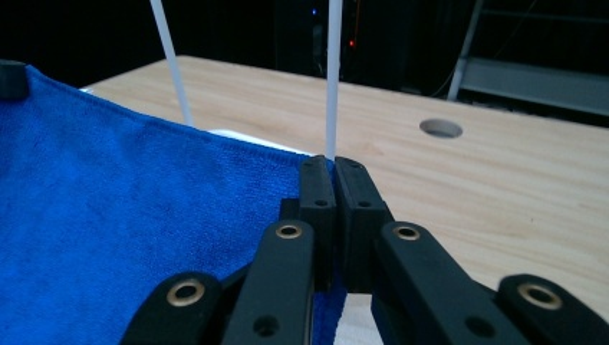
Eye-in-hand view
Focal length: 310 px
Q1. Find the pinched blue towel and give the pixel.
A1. (129,216)

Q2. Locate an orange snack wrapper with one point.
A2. I can't spot any orange snack wrapper.

